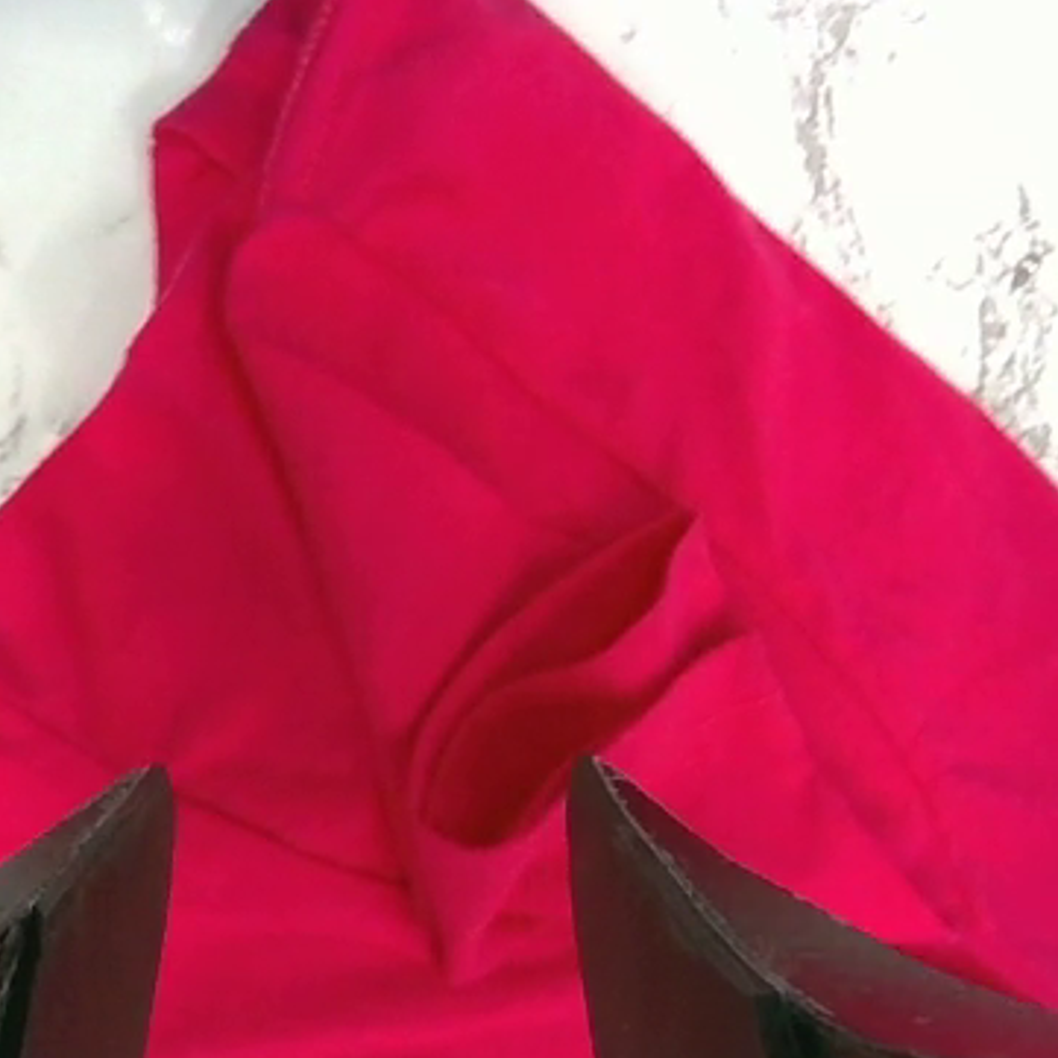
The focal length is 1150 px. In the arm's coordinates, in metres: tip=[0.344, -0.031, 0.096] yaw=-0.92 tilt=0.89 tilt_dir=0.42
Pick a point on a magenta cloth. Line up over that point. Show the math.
Magenta cloth: pixel (493, 467)
Spot straight below the gripper: (268, 748)
Error right in the picture ≈ 0.045 m
Error up in the picture ≈ 0.054 m
Picture right, in the arm's axes = (cos(yaw), sin(yaw)) = (cos(-0.92), sin(-0.92)) = (0.606, -0.796)
Picture up, in the arm's axes = (-sin(yaw), cos(yaw)) = (0.796, 0.606)
Move = error right * picture right + error up * picture up = 0.045 * (0.606, -0.796) + 0.054 * (0.796, 0.606) = (0.070, -0.003) m
Goal = tip + move = (0.344, -0.031) + (0.070, -0.003) = (0.414, -0.034) m
Distance to move = sqrt(0.070^2 + (-0.003)^2) = 0.070 m
Lined up before the move (within 0.02 m)? 0.070 >= 0.02, so no
